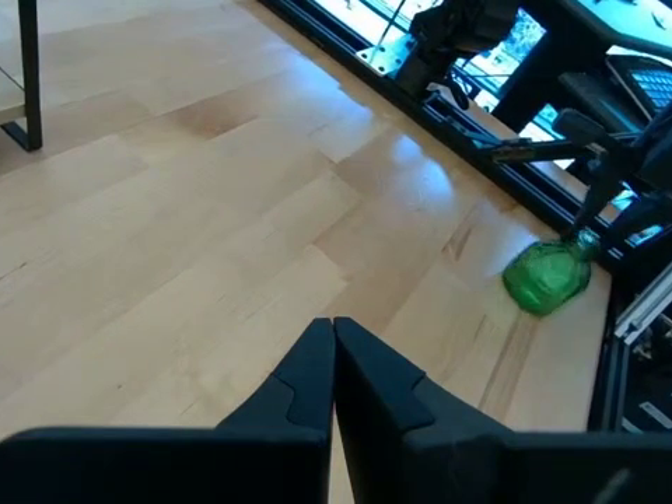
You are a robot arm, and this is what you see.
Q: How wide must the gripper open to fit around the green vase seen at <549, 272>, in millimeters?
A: 62 millimetres.
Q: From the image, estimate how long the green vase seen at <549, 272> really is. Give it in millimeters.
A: 98 millimetres.
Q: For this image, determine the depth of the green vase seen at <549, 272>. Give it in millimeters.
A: 445 millimetres.
